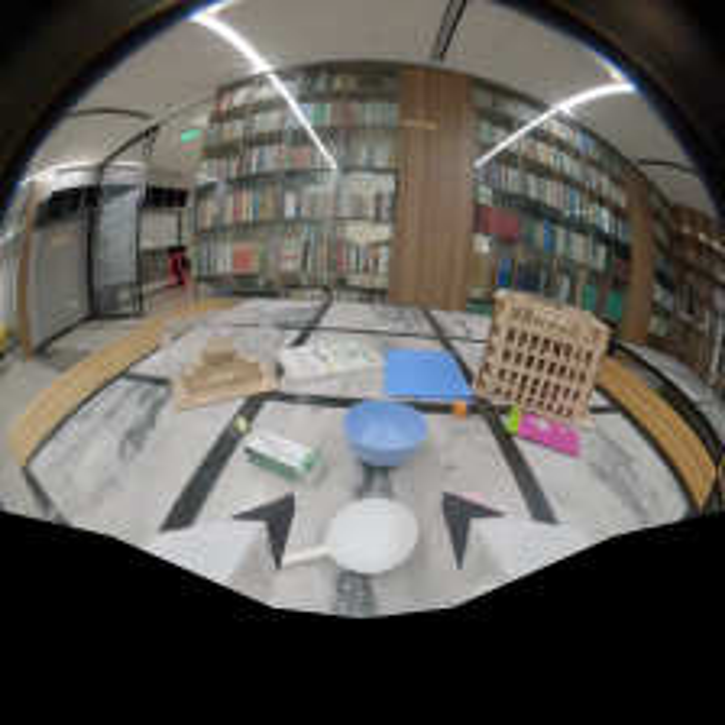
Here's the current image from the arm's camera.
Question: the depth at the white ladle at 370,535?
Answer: about 0.31 m

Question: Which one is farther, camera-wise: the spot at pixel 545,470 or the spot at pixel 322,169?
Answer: the spot at pixel 322,169

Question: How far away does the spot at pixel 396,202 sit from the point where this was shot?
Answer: about 2.07 m

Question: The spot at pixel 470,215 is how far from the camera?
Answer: about 2.03 m

